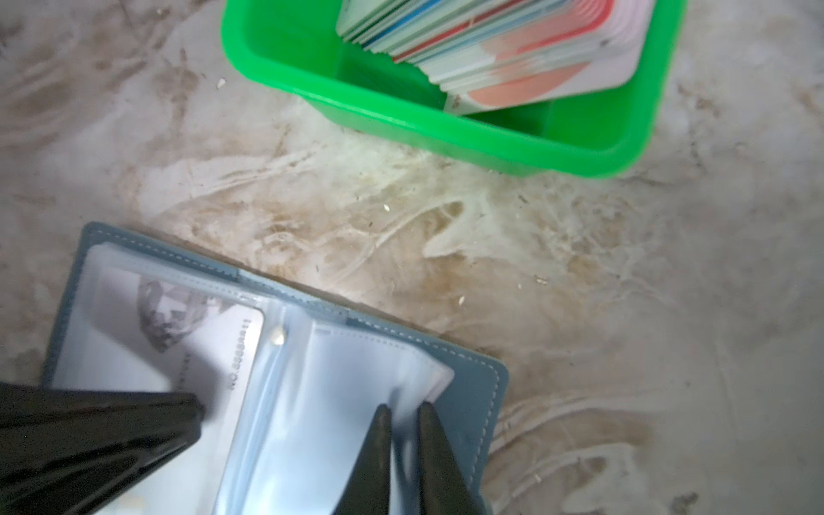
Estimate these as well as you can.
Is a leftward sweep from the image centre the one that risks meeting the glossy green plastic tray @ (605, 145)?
No.

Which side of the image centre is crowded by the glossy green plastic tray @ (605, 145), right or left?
Right.

